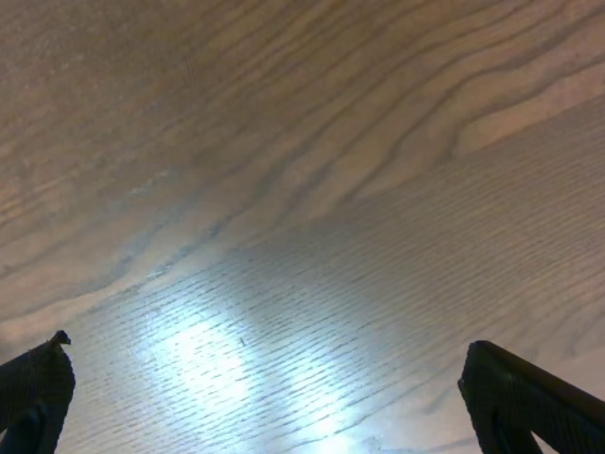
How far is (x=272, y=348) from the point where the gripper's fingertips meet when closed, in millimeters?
203

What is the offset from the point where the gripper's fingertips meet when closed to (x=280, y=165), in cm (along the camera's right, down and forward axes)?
(-0.5, -7.3, 16.1)

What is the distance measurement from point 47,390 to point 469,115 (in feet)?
0.860

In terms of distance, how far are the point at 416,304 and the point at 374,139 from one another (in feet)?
0.393

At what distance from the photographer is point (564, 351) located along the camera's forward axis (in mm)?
323

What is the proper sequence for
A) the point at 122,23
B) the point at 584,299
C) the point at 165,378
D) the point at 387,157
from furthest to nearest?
the point at 584,299, the point at 165,378, the point at 387,157, the point at 122,23

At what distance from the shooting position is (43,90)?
8.84 inches

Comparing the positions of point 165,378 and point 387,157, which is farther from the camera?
point 165,378

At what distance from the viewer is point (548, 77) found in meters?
0.264

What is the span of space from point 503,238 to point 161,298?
23.5cm

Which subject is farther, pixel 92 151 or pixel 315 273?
pixel 315 273

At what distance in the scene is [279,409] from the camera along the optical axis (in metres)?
0.304

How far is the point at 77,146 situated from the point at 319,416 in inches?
10.01

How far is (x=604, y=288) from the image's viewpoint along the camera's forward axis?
1.024 ft

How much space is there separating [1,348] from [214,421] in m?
0.159

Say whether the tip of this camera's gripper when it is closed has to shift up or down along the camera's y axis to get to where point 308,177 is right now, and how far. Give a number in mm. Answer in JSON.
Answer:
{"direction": "up", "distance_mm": 66}

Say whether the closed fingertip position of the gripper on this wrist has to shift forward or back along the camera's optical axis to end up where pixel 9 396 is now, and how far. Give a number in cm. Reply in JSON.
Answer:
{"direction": "back", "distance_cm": 2.5}

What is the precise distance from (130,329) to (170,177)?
4.35 inches

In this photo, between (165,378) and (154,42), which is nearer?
(154,42)

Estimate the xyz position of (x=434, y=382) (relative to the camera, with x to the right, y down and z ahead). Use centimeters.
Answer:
(9.7, 11.6, 31.6)

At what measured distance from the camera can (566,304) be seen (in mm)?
312

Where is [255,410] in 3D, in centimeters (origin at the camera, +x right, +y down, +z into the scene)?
(-3.6, 13.6, 30.2)

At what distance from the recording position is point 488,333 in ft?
1.017

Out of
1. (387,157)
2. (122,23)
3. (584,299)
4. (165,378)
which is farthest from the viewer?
(584,299)

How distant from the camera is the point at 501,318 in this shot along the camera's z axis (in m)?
0.308

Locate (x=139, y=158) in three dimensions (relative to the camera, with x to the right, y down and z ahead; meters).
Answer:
(-0.101, -0.042, 0.243)

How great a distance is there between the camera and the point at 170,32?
0.744 feet
